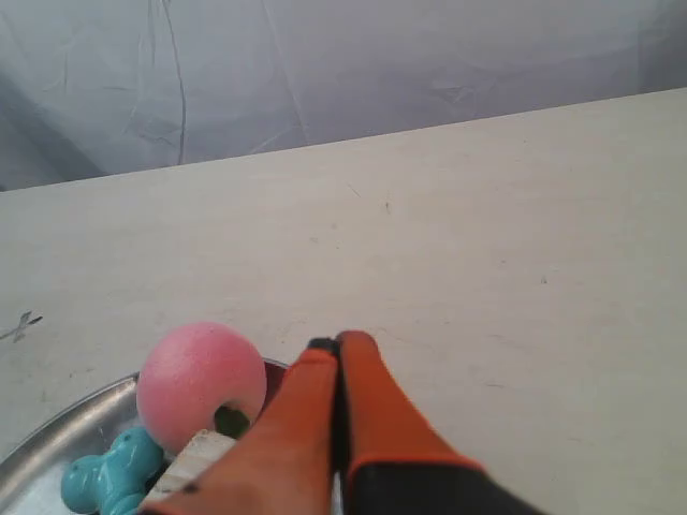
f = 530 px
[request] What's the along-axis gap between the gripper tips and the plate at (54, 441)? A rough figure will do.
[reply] ~19 centimetres
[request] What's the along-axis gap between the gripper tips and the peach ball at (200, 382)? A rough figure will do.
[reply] ~15 centimetres
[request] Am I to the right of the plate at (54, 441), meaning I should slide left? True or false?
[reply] true
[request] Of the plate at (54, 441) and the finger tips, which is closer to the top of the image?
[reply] the finger tips
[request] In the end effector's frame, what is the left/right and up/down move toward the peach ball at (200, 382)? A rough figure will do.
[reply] left: 8 centimetres and down: 11 centimetres
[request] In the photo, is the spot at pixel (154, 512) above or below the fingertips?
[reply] below
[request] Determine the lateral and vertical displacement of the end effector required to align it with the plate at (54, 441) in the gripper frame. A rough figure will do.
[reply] left: 19 centimetres and down: 19 centimetres
